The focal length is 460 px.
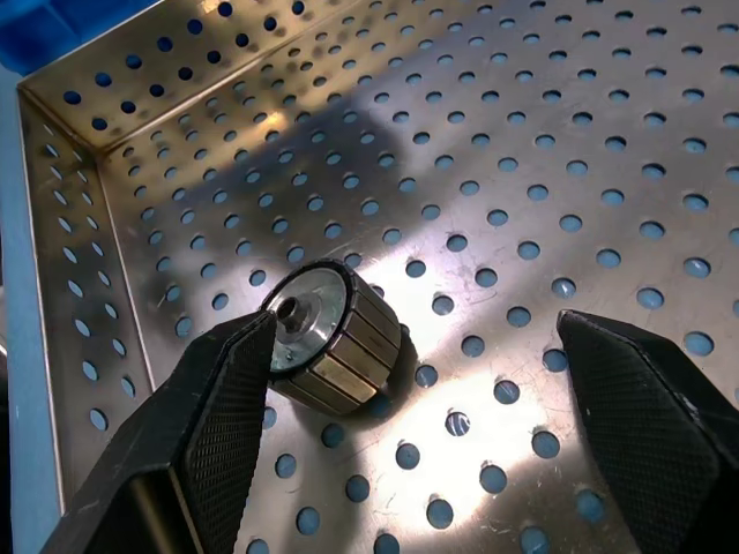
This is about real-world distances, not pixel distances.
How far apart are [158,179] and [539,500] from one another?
176 mm

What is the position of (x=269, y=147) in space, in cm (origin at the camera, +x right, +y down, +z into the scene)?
(-3.6, -5.1, 17.9)

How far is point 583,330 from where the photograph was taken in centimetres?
9.0

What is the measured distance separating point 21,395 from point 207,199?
0.088 m

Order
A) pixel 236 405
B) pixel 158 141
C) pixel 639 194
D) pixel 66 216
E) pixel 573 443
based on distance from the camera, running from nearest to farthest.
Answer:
pixel 236 405 < pixel 573 443 < pixel 639 194 < pixel 66 216 < pixel 158 141

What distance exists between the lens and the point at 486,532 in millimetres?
100

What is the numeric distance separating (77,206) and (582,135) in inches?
7.24

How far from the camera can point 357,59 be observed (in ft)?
0.625

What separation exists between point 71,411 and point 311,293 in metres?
0.070

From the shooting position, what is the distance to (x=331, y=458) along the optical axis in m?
0.115

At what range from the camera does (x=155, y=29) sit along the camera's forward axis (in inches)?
7.37

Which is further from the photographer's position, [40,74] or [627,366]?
[40,74]

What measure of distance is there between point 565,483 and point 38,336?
140mm

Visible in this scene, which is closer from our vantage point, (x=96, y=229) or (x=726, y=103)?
(x=726, y=103)

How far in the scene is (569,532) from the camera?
0.096 metres

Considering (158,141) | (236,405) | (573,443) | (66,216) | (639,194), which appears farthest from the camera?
(158,141)

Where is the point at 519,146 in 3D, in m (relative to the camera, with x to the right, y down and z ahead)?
(0.051, -0.043, 0.147)

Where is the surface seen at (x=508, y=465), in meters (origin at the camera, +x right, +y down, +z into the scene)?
(0.034, 0.044, 0.105)

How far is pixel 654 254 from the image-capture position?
119mm

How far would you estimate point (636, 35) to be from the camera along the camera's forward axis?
0.513ft

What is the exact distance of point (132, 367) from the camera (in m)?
0.141

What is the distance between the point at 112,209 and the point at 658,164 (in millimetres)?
199

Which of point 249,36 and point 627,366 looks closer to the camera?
point 627,366
